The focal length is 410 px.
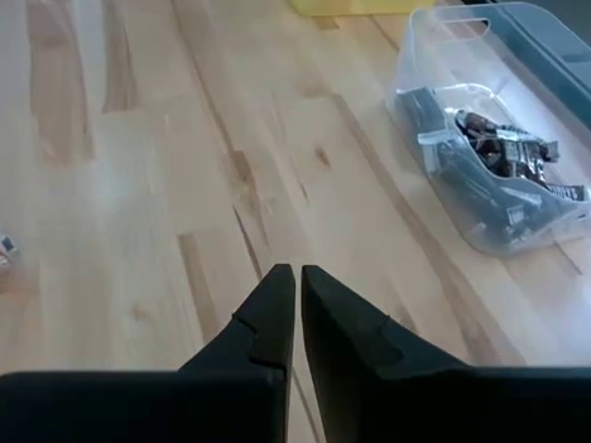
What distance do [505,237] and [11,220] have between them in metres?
0.338

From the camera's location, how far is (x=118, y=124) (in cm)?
31.8

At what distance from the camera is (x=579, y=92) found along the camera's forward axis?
1.373 ft

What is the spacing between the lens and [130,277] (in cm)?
25.2

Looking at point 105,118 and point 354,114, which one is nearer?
point 105,118

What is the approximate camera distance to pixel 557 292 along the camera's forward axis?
30.3cm

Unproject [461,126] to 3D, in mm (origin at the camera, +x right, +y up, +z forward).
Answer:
(141, 81, 360)

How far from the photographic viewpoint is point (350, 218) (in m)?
0.307

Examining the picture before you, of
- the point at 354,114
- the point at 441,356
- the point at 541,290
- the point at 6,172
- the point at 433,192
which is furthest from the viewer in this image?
the point at 354,114

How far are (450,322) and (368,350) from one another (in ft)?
0.762

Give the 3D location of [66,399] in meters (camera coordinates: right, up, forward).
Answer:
(-0.019, -0.015, 0.033)

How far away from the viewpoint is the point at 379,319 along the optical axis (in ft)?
0.252

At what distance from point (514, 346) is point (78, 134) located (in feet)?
1.128

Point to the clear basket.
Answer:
(522, 133)

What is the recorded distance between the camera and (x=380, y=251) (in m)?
0.296

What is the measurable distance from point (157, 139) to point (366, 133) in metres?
0.176

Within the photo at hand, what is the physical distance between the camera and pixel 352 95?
38.4cm

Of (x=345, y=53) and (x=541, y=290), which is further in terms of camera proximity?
(x=345, y=53)
